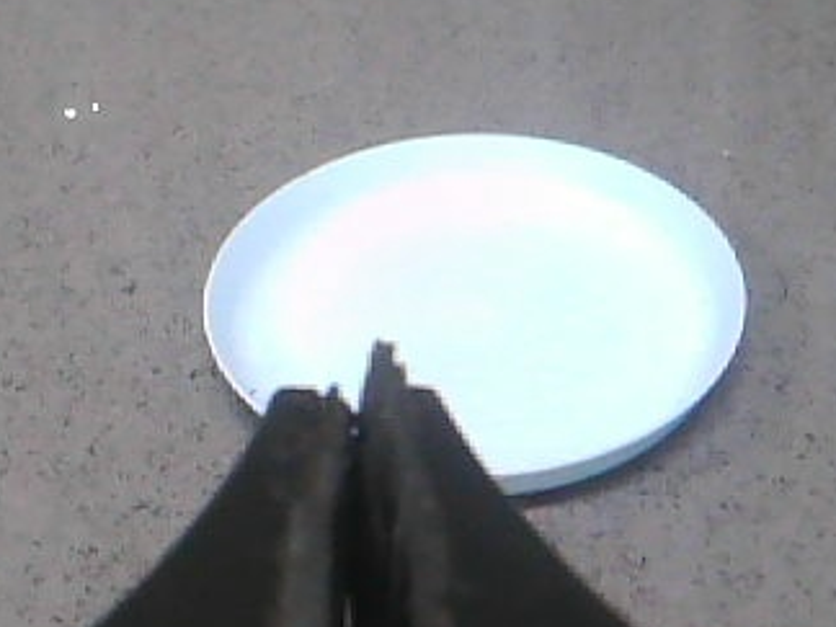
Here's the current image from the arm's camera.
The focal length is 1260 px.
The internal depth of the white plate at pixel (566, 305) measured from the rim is 2 cm.
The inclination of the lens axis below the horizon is 40 deg.
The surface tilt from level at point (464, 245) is 2 deg.
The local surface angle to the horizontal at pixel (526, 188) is 30 deg.
